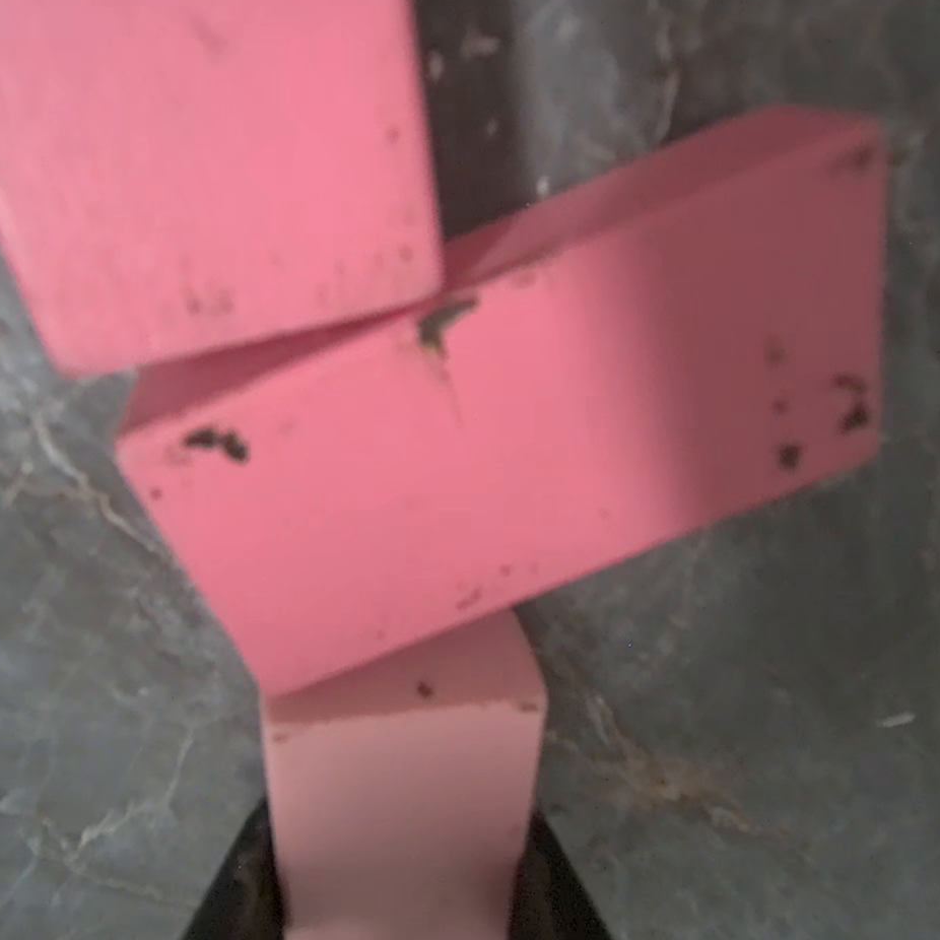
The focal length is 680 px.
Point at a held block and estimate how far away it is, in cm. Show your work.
Pixel: (402, 794)
Edge pixels: (274, 843), (531, 814)
Size in pixels = √((531 − 274)² + (843 − 814)²) = 259 px
Physical size ≈ 2.9 cm
Depth = focal length × physical size / size in pixels = 680 × 2.9 / 259 = 7.6 cm
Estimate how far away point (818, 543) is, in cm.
8.5
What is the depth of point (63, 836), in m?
0.089
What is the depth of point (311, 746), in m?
0.068
